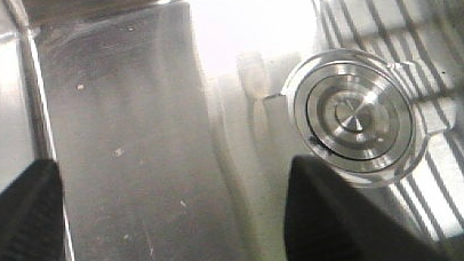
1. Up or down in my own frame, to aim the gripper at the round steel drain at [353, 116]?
Down.
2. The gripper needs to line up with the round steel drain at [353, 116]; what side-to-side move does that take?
Right by 171 mm.
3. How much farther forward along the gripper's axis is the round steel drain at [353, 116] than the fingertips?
364 mm.
